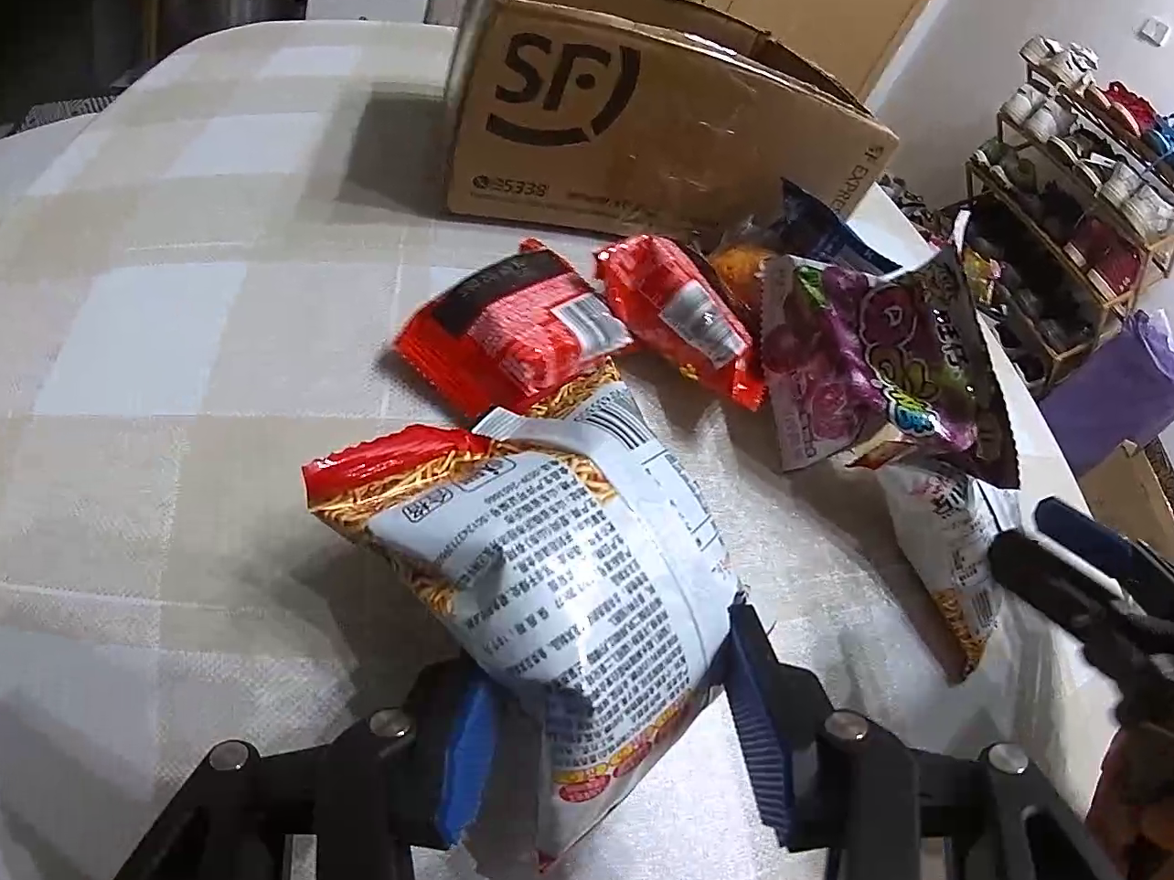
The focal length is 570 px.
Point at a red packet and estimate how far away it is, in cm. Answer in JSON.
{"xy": [663, 288], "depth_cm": 19.7}
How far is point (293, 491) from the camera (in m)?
0.14
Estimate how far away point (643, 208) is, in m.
0.25
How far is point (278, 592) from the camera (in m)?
0.13
